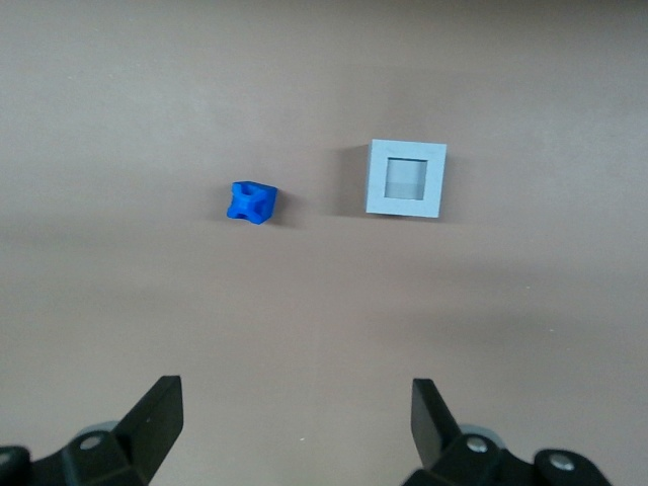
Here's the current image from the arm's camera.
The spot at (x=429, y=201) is 6.7cm above the table.
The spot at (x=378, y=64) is 0.0cm above the table.
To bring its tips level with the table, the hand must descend 41.9cm.
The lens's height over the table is 56.5cm.
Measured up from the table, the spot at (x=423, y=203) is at 6.7cm.
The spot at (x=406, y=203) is 6.5cm above the table.
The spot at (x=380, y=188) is 6.7cm above the table.
